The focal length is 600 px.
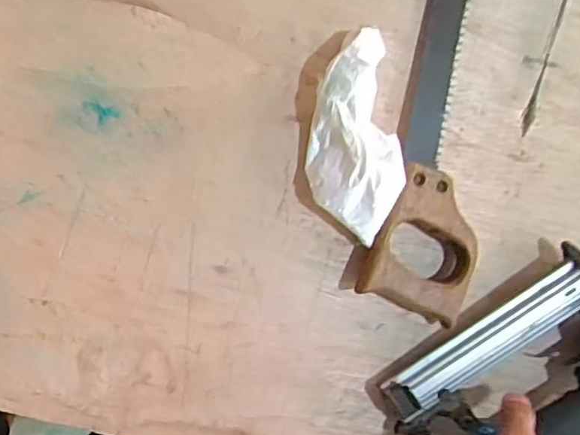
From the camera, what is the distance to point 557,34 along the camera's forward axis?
55.5cm

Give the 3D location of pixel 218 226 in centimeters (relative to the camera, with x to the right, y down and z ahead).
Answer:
(-6.2, 0.8, 49.8)

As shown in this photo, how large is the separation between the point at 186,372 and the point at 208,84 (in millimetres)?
242

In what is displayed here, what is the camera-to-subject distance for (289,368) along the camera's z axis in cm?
51.9

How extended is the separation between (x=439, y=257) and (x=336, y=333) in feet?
0.36

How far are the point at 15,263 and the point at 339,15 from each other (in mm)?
337

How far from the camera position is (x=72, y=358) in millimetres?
474

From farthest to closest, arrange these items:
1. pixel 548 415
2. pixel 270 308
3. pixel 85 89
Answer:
pixel 548 415, pixel 270 308, pixel 85 89

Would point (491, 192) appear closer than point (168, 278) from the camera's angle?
No

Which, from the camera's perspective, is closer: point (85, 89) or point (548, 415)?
point (85, 89)

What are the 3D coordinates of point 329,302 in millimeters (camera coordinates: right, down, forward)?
(31, 74, 522)

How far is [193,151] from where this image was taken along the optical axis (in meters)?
0.49

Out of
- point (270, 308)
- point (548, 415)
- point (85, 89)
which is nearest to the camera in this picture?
point (85, 89)

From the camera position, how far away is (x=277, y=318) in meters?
0.51

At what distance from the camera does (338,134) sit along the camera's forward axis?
486mm

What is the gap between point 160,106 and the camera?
479 mm

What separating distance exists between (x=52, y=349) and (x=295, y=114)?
28.2cm

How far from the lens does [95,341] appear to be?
480mm

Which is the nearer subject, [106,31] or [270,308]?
[106,31]

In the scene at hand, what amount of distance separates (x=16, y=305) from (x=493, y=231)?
41.1cm

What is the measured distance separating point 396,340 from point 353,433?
8.8 centimetres

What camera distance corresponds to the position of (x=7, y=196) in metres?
0.45

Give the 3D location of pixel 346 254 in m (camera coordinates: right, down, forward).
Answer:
(0.044, 0.032, 0.522)
